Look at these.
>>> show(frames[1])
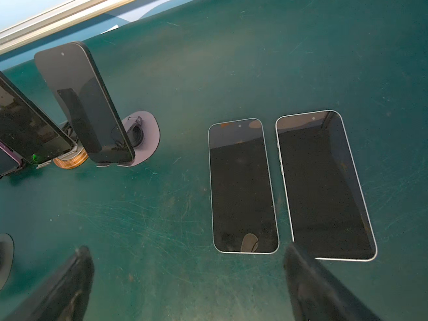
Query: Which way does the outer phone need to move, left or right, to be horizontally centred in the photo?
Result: Left
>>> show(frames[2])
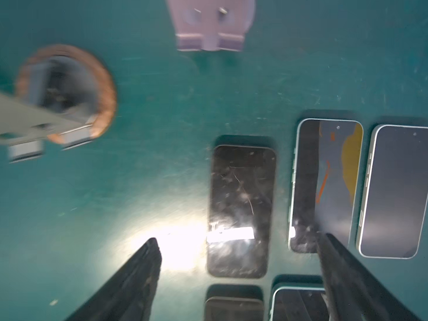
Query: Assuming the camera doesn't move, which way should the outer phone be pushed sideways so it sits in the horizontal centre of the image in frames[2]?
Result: Left
